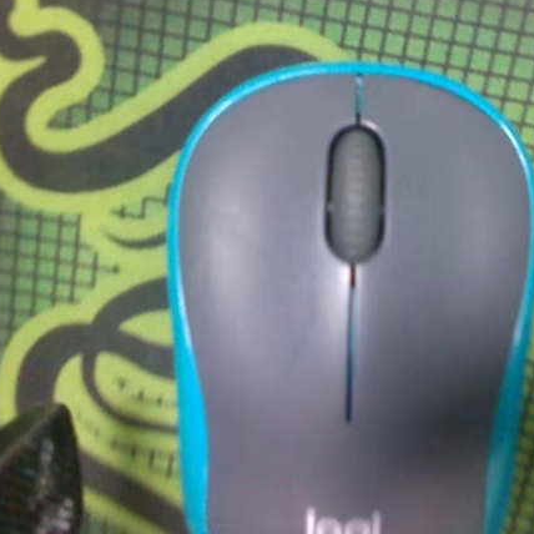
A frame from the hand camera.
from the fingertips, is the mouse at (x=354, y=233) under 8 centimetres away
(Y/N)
Y
